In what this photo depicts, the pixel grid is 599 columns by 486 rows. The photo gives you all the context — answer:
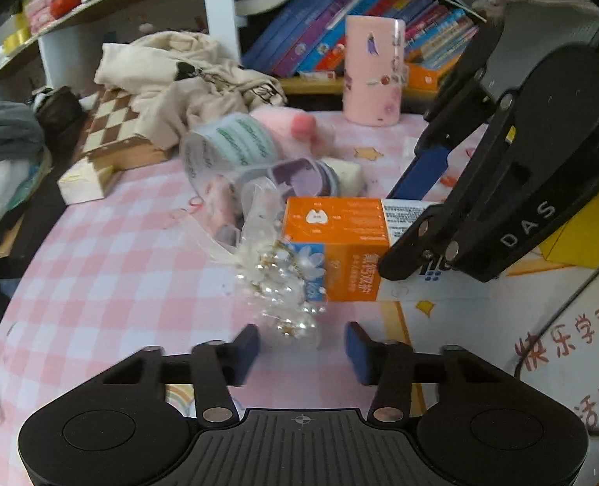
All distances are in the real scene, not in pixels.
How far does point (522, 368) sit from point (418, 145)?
0.157m

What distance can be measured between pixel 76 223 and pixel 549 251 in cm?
50.1

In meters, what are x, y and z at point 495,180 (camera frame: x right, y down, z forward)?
(0.061, -0.021, 0.075)

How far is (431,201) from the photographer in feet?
0.854

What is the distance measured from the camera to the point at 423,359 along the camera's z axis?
0.085 m

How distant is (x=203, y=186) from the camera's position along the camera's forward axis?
0.835 ft

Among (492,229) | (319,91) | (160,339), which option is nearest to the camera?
(492,229)

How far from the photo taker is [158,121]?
0.292 meters

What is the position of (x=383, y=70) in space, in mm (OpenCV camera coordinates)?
(111, -232, 330)

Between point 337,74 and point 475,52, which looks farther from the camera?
point 337,74

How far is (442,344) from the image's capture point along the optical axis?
0.516 ft

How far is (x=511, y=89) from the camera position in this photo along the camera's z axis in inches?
3.11

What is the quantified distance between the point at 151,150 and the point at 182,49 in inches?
7.10

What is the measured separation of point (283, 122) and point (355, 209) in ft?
0.351

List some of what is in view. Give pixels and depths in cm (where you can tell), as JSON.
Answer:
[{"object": "clear bag", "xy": [287, 290]}, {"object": "pink cylinder", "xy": [374, 64], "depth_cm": 32.5}, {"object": "toothpaste box", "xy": [334, 231], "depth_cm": 15.5}, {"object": "yellow box", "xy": [576, 231]}]

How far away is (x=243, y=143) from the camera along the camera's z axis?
8.03 inches

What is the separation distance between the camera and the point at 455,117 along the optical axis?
13.0 centimetres

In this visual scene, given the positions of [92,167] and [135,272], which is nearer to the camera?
[135,272]
